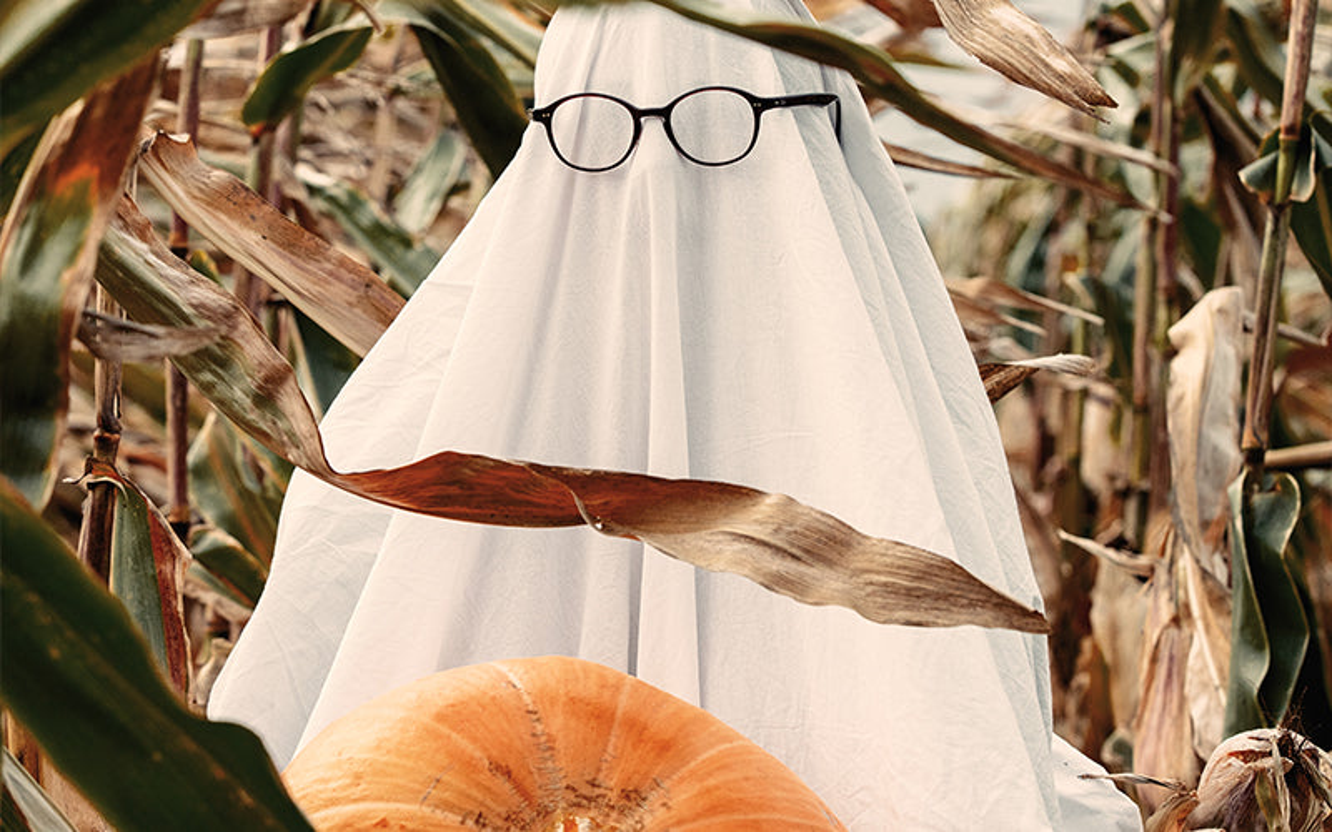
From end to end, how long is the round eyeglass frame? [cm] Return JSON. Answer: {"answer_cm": 16.3}
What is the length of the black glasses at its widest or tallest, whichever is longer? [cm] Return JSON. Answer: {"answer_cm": 16.0}
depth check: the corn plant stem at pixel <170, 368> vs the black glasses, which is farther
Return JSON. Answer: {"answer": "corn plant stem"}
